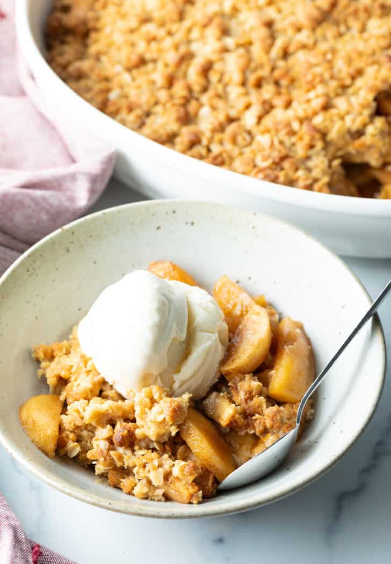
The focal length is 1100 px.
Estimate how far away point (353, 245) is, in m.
0.585
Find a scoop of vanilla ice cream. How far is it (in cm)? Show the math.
Position in the image: (156, 335)
Edges: (81, 321), (225, 348)
Apparent size = sqrt((225 - 81)^2 + (348 - 321)^2) = 147 px
Actual size ≈ 6.5 cm
Distance from the camera = focal length * actual size / apparent size = 1100 * 6.5 / 147 = 48.6 cm
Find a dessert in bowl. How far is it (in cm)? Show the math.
Position in the image: (165, 382)
Edges: (21, 421), (312, 351)
Apparent size = sqrt((312 - 21)^2 + (421 - 351)^2) = 299 px
Actual size ≈ 13.1 cm
Distance from the camera = focal length * actual size / apparent size = 1100 * 13.1 / 299 = 48.2 cm
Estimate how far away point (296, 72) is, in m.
0.631
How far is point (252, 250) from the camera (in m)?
0.545
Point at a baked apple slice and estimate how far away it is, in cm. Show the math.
Position in the image: (291, 364)
Edges: (288, 402), (296, 321)
Apparent size = sqrt((296 - 288)^2 + (402 - 321)^2) = 81 px
Actual size ≈ 3.7 cm
Distance from the camera = focal length * actual size / apparent size = 1100 * 3.7 / 81 = 50.2 cm
